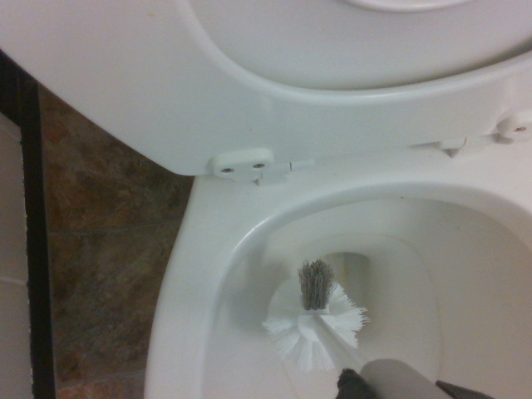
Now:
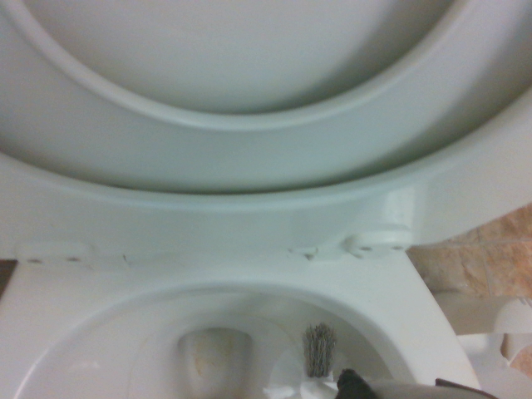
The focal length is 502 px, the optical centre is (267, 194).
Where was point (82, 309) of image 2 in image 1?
[256, 218]
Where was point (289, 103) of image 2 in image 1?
out of view
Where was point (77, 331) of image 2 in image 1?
[253, 238]
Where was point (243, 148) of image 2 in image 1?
[427, 27]
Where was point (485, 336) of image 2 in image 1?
out of view
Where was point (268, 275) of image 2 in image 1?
[414, 175]
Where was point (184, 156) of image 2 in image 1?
[371, 44]
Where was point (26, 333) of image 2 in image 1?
[213, 242]
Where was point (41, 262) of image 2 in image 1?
[232, 170]
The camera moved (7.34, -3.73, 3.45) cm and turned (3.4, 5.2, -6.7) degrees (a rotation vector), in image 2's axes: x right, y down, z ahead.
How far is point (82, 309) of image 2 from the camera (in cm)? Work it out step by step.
Same point in image 1: (256, 218)
Lens distortion: small
With the camera's turn undone = (256, 218) rotated by (-3.4, -5.2, 6.7) degrees = (206, 244)
Disparity in x = 206 - 82 = 124 px
Pixels from centre = 206 - 267 = -61 px
Depth = (focal length × move right - pixels from centre × move ahead) / disparity = (502 × 7.34 - (-61) × 3.45) / 124 = (3684.68 - (-210.45)) / 124 = 3895.13 / 124 = 31.4 cm
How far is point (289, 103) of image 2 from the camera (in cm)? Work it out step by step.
Same point in image 1: out of view, so can't triangulate
Depth by eye ≈ 21.0 cm
